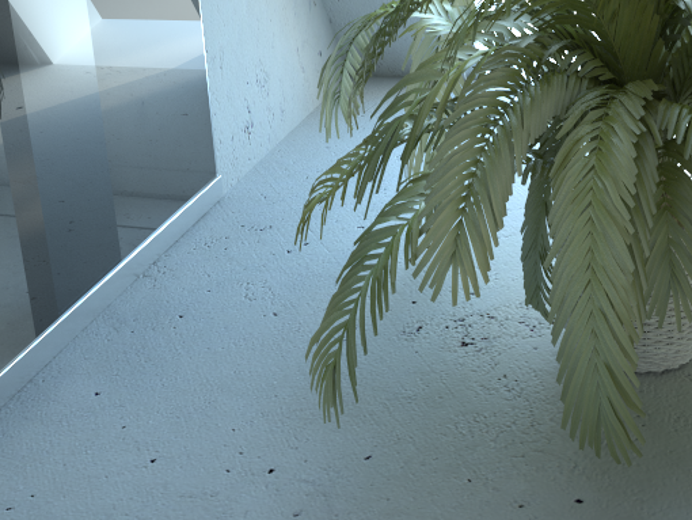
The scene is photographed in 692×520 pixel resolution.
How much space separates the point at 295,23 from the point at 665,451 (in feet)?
5.84

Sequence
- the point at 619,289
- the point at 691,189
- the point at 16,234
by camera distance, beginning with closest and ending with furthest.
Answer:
the point at 619,289, the point at 691,189, the point at 16,234

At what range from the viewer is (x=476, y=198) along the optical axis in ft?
5.53

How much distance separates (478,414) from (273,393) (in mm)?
352

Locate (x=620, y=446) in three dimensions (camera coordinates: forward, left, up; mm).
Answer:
(1704, -375, -253)

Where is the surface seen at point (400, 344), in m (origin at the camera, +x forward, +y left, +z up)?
(2.22, -0.10, -0.15)

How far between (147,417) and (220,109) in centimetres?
103

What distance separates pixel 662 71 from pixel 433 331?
2.14ft

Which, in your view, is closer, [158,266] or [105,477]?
[105,477]

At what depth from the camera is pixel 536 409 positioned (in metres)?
2.01

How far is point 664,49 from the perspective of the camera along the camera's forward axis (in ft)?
6.58

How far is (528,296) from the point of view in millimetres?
1950

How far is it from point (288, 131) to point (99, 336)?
1.15 m

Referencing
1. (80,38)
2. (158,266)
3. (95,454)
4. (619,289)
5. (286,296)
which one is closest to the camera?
(619,289)

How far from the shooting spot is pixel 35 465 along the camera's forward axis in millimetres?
1928

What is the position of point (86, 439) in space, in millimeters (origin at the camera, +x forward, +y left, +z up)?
(1988, 429, -295)

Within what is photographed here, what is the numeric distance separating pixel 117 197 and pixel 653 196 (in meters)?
1.14

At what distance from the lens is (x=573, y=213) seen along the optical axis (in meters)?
1.66

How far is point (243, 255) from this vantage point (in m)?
2.60

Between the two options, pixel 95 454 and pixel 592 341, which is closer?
pixel 592 341

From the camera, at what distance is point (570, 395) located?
1.69m

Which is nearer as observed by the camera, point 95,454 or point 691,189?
point 691,189

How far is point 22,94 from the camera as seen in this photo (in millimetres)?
2053
